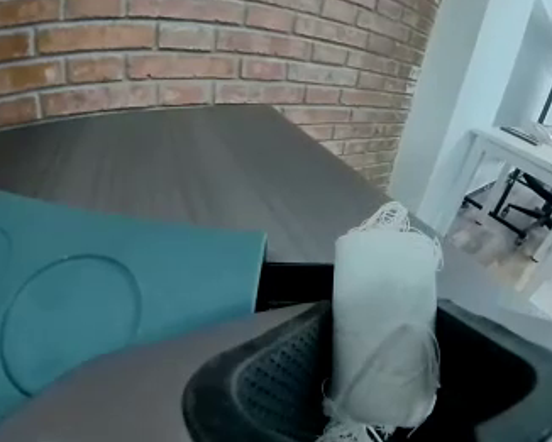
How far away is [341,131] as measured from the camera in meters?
0.776

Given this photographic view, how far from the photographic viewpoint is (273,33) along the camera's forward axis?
0.519 meters

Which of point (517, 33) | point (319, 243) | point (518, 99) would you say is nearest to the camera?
point (319, 243)

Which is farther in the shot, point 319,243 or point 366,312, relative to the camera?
point 319,243

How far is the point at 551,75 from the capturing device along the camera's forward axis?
3.154ft

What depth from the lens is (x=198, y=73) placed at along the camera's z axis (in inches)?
20.81

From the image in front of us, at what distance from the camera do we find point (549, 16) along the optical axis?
1.913ft

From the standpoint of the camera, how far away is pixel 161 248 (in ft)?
0.544

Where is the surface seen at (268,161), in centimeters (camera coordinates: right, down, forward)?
(-1.4, -8.8, 39.0)

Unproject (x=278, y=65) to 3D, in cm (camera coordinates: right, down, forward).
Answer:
(-1.7, -37.5, 57.4)

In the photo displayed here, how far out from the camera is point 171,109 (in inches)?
21.51

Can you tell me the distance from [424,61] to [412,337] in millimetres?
998

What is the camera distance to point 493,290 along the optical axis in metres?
0.196

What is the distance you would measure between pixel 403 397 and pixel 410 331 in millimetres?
27

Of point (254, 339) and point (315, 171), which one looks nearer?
point (254, 339)

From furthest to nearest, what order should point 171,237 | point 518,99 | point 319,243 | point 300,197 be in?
point 518,99, point 300,197, point 319,243, point 171,237

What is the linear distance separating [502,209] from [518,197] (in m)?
0.445

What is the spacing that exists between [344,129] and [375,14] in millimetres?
374

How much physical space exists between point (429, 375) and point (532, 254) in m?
1.961

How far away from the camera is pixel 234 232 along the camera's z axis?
17.9 cm

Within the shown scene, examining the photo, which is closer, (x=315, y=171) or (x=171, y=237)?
(x=171, y=237)

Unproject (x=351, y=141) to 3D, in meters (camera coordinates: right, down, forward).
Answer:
(0.245, -0.272, 0.820)

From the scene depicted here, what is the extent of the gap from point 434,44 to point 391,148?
1.463 feet
